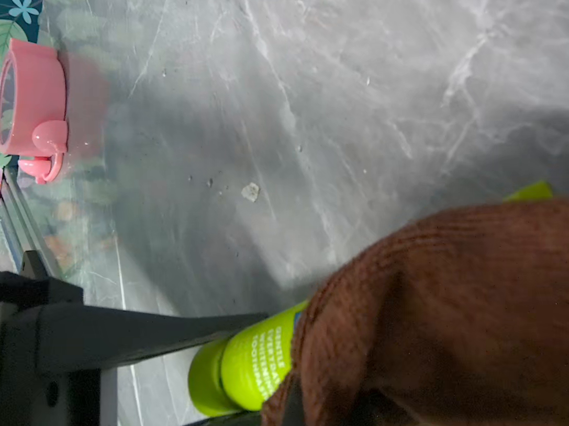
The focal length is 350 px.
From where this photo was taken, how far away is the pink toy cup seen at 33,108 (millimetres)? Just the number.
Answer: 376
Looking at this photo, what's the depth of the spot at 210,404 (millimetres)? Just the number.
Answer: 154
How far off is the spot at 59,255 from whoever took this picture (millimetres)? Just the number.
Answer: 389
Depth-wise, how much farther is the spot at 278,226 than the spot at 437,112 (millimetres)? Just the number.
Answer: 52
